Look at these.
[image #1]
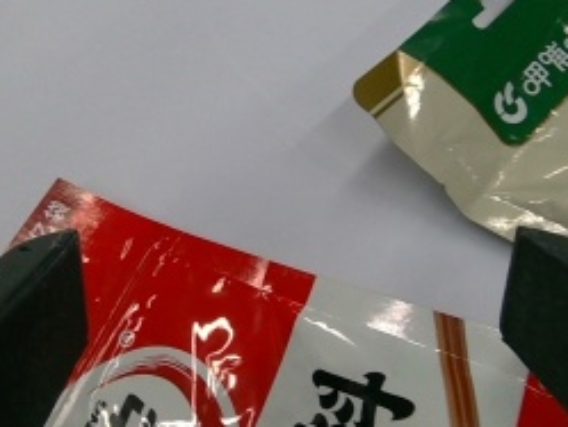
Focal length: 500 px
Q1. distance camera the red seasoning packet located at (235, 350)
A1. 14.2 cm

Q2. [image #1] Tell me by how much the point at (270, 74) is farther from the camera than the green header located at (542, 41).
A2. 3.9 cm

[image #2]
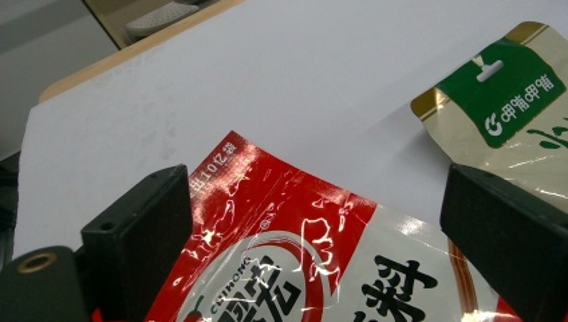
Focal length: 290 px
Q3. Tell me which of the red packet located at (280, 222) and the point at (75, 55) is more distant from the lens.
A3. the point at (75, 55)

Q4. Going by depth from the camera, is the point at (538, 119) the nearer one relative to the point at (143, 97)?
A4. yes

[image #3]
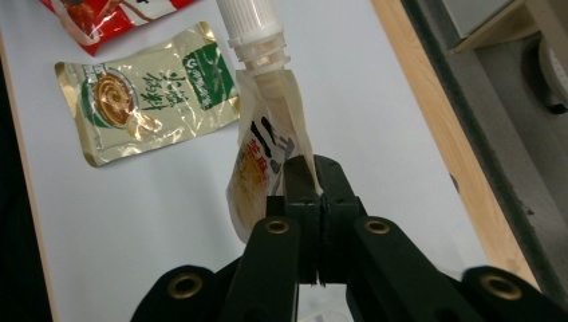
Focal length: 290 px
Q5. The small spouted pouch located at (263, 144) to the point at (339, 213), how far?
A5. 5.8 cm

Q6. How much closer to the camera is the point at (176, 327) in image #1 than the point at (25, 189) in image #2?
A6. 8.6 cm

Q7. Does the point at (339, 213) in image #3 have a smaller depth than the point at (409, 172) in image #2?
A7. yes

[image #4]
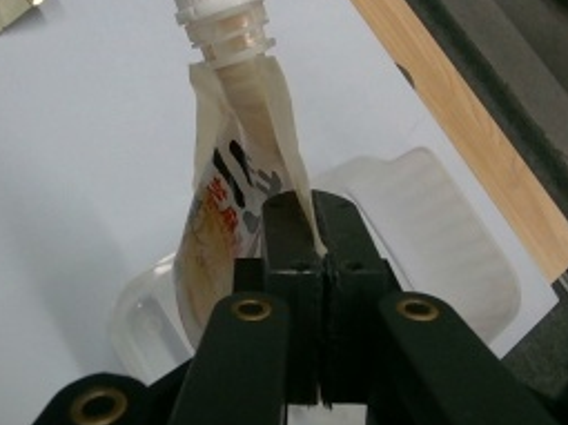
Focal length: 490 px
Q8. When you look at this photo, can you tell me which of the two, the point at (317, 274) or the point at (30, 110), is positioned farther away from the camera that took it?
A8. the point at (30, 110)

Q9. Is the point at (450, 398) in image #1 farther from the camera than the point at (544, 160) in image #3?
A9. no

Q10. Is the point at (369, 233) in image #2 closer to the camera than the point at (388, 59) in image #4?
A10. yes

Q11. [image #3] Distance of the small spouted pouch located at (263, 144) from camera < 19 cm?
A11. yes

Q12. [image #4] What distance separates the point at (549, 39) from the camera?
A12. 155.1 cm

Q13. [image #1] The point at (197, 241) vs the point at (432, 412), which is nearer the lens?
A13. the point at (432, 412)

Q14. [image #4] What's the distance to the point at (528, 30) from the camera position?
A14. 153.3 cm

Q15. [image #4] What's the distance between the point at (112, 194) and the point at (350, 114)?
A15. 21.7 cm

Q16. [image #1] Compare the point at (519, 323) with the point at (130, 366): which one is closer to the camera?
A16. the point at (519, 323)

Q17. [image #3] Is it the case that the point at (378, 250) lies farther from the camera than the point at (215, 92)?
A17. no

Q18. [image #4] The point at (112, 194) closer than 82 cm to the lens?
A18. yes

